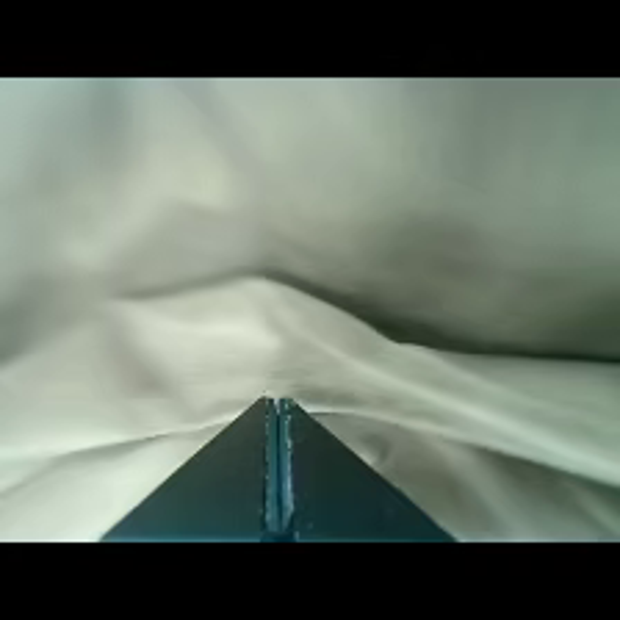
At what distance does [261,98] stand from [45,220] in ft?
0.269

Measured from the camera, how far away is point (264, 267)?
0.249 meters

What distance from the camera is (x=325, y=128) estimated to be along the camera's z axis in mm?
245

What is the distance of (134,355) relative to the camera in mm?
230

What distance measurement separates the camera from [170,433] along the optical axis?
9.82 inches

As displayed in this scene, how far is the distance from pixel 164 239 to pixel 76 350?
46mm

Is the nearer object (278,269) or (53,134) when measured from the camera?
(53,134)

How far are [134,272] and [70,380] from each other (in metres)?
0.041

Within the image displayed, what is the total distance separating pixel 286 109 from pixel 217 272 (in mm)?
62

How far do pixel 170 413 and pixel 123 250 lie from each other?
0.220ft

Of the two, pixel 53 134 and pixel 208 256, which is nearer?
pixel 53 134

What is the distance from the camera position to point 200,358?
0.245m

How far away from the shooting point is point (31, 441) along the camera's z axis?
0.715 ft

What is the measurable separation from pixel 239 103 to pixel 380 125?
0.216 ft

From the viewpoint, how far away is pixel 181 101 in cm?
20.4

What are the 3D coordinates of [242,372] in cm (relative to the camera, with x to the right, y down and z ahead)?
(-1.8, 2.0, 25.3)

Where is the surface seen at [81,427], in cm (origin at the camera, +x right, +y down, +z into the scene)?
(-7.1, 3.6, 22.7)

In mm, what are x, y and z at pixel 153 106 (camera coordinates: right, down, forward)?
(-40, -64, 199)

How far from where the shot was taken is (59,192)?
0.191 meters

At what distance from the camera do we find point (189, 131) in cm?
21.0

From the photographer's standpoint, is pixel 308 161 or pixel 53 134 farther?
pixel 308 161
